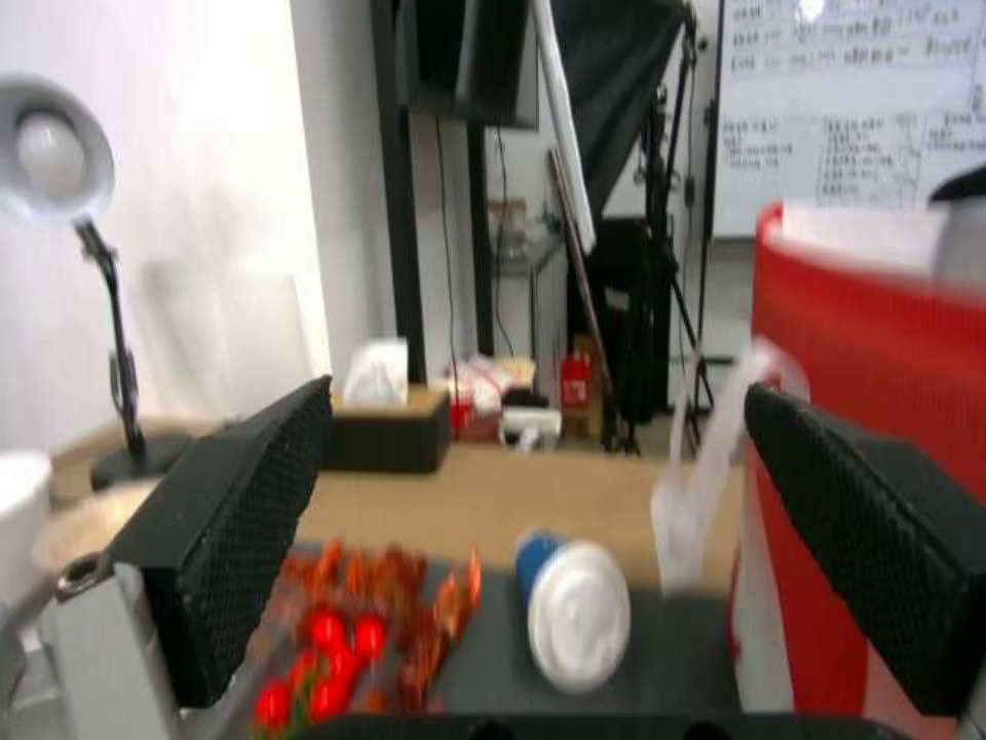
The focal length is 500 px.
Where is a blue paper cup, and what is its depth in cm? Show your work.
Position in the image: (574, 605)
Opposite edges: (526, 619), (630, 600)
Apparent size = √((630 - 526)² + (619 - 600)²) = 106 px
Actual size ≈ 8.8 cm
Distance from the camera = focal length × actual size / apparent size = 500 × 8.8 / 106 = 41.5 cm
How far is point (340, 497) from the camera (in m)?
0.701
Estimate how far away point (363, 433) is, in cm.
74.0
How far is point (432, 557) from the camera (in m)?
0.582
